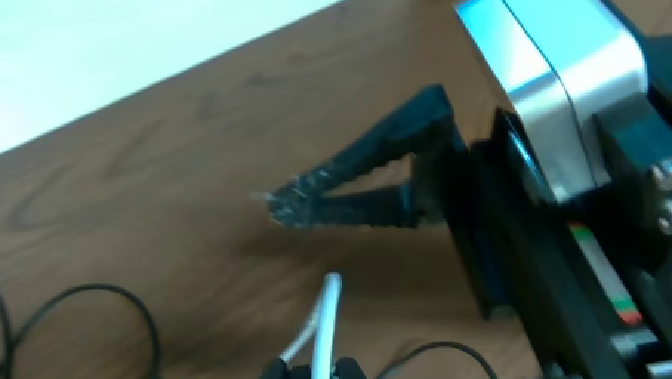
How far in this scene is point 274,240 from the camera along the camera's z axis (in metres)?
0.465

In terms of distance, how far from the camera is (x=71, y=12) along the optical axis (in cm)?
48.7

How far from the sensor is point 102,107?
0.574 m

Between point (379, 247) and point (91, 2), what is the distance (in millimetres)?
391

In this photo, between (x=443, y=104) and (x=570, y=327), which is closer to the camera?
(x=570, y=327)

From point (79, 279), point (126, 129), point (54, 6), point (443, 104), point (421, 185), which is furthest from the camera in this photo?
point (126, 129)

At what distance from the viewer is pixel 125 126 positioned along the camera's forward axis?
55.5 centimetres

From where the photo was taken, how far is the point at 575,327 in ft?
0.404

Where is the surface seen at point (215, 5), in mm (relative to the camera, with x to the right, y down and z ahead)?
(-156, -236, 623)

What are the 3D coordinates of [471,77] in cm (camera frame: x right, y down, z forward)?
(18.9, -15.6, 69.5)

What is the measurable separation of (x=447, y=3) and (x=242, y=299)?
2.133ft

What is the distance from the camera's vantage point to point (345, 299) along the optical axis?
1.404 feet

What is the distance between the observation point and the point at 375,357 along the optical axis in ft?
1.294

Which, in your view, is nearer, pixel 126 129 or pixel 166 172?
pixel 166 172

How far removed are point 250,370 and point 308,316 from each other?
0.068 metres

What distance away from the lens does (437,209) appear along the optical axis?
20.8 cm

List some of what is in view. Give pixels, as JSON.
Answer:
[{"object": "white cable", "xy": [321, 317]}]

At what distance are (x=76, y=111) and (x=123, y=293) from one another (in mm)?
258
